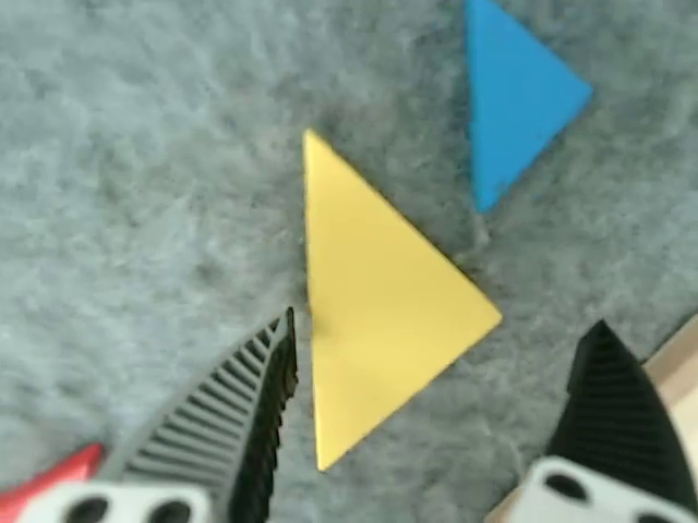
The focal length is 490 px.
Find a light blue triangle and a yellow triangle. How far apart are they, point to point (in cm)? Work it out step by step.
Light blue triangle: at (513, 92), depth ≈ 11.1 cm
Yellow triangle: at (376, 306), depth ≈ 13.1 cm
Offset in the image plane ≈ 5.8 cm
Depth offset = 13.1 − 11.1 = 2.0 cm
Straight-line distance = √(offset in the image plane² + depth offset²) = √(5.8² + 2.0²) = 6.1 cm
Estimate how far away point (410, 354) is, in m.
0.137
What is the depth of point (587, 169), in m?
0.124
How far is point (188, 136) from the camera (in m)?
0.114
